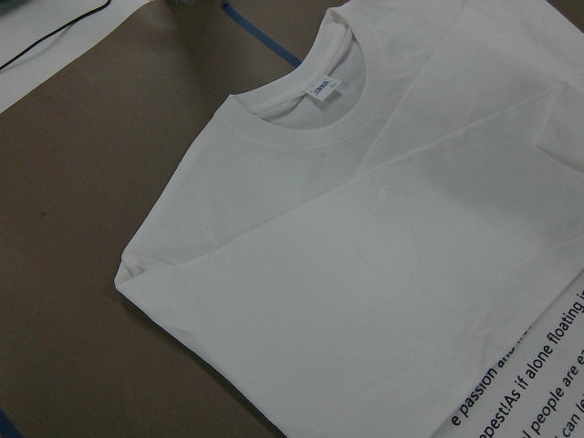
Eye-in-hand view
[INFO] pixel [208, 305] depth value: 34.4 cm.
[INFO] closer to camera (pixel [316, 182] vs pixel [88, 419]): Pixel [88, 419].
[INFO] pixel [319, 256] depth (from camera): 36.1 cm.
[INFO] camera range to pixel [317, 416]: 31.5 cm.
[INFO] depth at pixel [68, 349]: 33.1 cm.
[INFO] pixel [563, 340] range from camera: 33.9 cm.
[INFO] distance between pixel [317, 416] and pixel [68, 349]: 19.9 cm.
